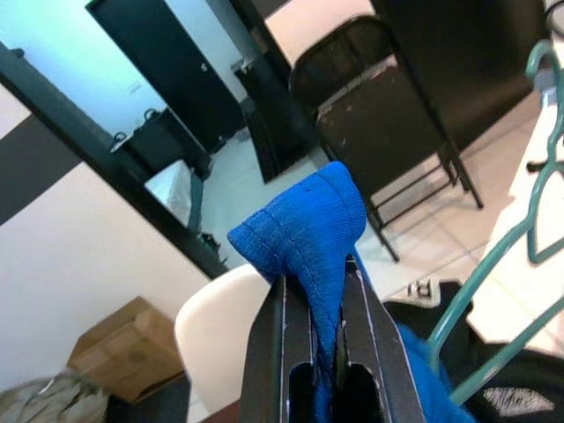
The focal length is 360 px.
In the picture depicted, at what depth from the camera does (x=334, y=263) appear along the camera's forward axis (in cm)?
8.3

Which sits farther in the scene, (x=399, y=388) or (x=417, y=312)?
(x=417, y=312)

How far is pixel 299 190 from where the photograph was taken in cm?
9.3

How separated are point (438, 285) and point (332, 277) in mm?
520

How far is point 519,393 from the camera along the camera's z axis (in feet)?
1.17

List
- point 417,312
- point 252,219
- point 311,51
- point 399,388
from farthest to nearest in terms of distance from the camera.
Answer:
point 311,51, point 417,312, point 252,219, point 399,388

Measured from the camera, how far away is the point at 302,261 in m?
0.08

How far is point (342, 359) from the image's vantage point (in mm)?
69

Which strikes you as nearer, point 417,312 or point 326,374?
point 326,374

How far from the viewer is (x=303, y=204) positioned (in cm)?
8.8

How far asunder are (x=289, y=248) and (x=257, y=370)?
0.090 feet

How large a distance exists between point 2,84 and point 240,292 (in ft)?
3.35

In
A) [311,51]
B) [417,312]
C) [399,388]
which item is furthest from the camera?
[311,51]

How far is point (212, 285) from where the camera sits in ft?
2.41

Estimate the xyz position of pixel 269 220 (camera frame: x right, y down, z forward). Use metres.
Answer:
(-0.004, 0.002, 0.087)

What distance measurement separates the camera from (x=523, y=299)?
1086mm

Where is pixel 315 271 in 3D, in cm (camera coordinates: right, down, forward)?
(0.7, 1.4, 8.0)

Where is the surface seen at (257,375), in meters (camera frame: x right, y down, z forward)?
(-0.005, 0.031, 0.066)

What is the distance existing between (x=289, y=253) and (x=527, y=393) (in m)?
0.40

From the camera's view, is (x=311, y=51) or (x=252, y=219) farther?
(x=311, y=51)

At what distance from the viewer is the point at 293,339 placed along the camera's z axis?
70 millimetres
